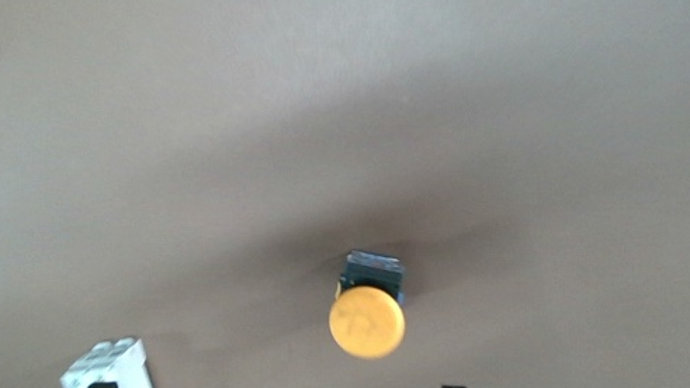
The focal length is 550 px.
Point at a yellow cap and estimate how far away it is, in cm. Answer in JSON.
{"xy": [366, 315], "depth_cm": 28.4}
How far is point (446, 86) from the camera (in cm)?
33.0
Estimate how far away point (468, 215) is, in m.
0.347
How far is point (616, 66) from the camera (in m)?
0.320
